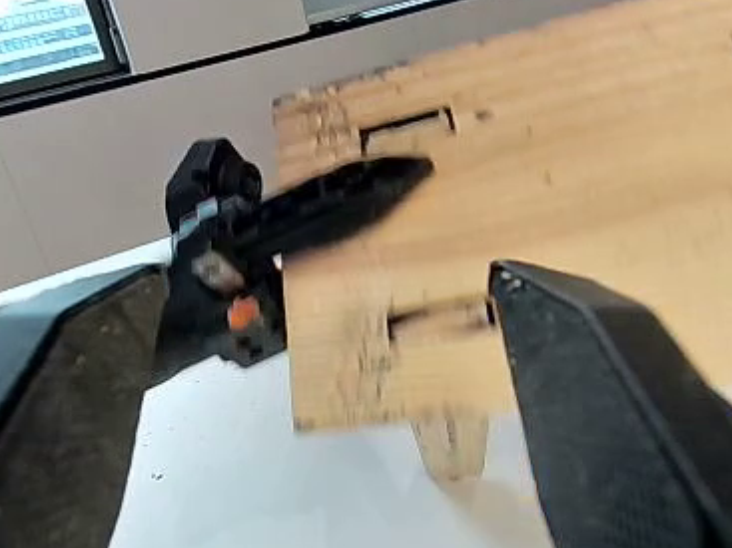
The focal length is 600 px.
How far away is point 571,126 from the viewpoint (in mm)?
228

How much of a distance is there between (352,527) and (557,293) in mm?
333

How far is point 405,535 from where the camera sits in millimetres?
365

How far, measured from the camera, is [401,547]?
35.7 centimetres

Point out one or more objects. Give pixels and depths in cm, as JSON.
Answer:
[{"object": "seat board", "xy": [619, 150], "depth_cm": 22.0}]

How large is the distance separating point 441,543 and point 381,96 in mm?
251

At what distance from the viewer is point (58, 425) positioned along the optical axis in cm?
7.0

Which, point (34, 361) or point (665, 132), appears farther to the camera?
point (665, 132)

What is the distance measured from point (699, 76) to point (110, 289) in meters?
0.228

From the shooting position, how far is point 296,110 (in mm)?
271

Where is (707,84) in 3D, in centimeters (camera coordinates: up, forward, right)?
(7.0, 22.5, 12.6)

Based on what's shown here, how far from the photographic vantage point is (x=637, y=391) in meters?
0.065

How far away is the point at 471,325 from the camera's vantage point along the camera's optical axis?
21.0 centimetres

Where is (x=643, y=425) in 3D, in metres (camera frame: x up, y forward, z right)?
(-0.015, 0.063, 0.028)

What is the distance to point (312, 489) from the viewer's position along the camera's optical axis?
0.410 metres

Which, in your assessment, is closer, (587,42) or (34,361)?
(34,361)

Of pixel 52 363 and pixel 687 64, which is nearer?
pixel 52 363

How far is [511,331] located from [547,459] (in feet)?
0.068
